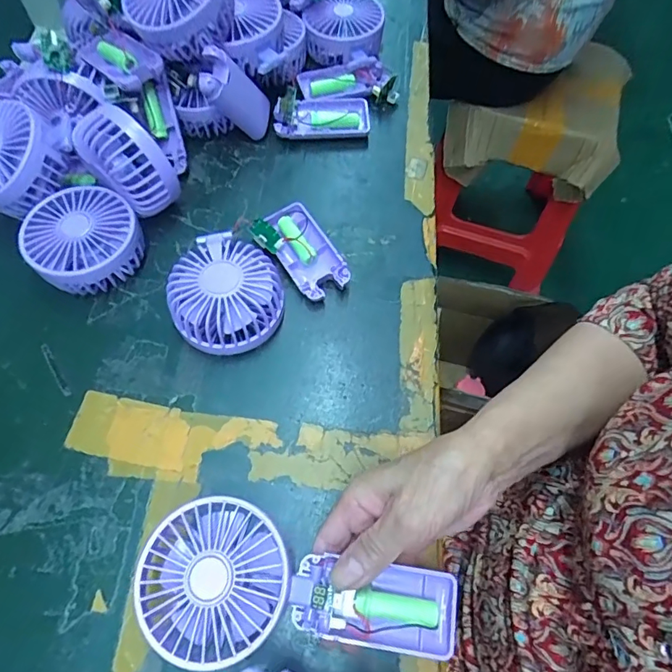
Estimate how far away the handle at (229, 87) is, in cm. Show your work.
Opposite edges: (202, 53), (268, 123)
Actual size ≈ 8.7 cm
Size in the image = √((268 − 202)² + (123 − 53)²) = 96 px
Focal length ≈ 470 px
Distance from the camera = focal length × actual size ÷ size in the image = 470 × 8.7 ÷ 96 = 42.6 cm
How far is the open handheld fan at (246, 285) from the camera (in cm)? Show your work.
Opposite edges: (175, 327), (321, 228)
Actual size ≈ 14.2 cm
Size in the image = √((321 − 175)² + (327 − 228)²) = 176 px
Distance from the camera = focal length × actual size ÷ size in the image = 470 × 14.2 ÷ 176 = 37.9 cm
